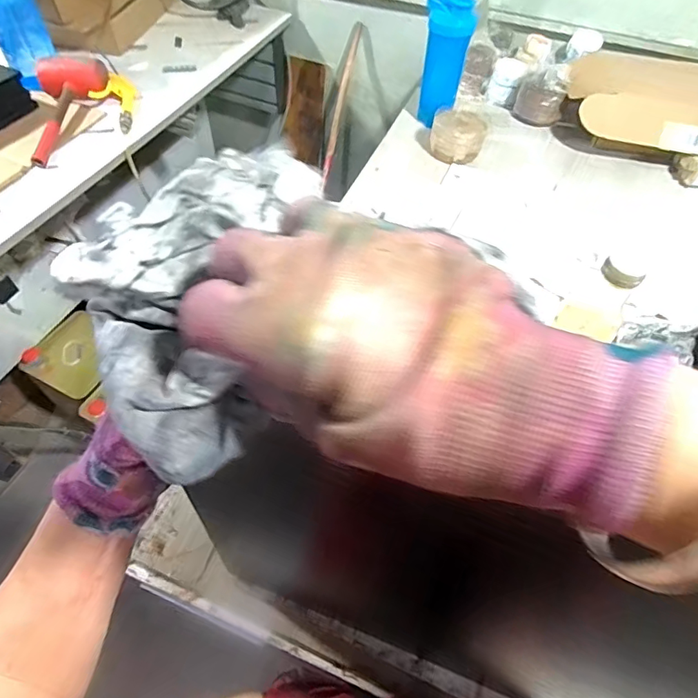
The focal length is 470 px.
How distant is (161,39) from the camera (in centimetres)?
124.8

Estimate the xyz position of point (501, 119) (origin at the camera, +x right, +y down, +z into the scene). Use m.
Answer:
(0.350, -0.527, 1.077)

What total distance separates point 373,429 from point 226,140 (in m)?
1.789

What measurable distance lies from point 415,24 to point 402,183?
687 mm

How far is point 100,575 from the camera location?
28.4cm

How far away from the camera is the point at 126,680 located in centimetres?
50.0

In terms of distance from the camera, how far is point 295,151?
64.04 inches

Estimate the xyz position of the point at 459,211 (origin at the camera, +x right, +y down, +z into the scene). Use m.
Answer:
(0.202, -0.251, 0.855)

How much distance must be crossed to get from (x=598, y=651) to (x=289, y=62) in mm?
1603

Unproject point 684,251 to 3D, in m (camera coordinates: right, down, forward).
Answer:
(0.602, -0.175, 0.843)

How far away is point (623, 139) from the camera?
0.950m

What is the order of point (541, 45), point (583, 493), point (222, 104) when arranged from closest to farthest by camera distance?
point (583, 493) → point (541, 45) → point (222, 104)

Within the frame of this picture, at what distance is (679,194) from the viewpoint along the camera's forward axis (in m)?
0.954

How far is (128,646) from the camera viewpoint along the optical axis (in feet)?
1.695

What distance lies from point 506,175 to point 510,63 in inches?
12.70

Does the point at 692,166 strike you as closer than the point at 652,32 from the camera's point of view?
Yes

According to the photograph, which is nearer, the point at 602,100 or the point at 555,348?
the point at 555,348

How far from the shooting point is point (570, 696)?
18.29 inches

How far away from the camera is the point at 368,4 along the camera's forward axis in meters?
1.290

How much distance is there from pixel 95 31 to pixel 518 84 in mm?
1008

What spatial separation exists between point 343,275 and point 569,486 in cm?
8.2

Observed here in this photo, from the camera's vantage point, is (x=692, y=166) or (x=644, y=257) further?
(x=692, y=166)

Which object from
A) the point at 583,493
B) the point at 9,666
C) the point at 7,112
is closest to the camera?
the point at 583,493
